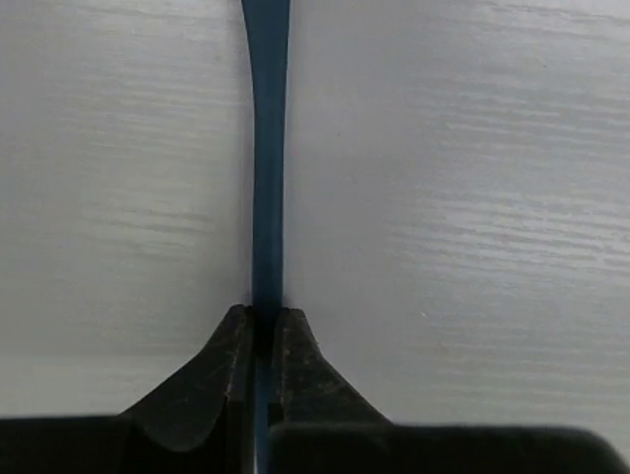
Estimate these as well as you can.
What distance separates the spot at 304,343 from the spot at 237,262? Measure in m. roughly 0.036 metres
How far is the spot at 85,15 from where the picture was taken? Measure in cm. It's 12.3 centimetres away.
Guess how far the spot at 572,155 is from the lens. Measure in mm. It's about 137 millimetres away.
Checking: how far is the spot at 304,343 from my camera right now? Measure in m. Somewhere near 0.116 metres.
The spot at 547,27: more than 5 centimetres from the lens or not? Yep.
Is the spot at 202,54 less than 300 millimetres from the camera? Yep.
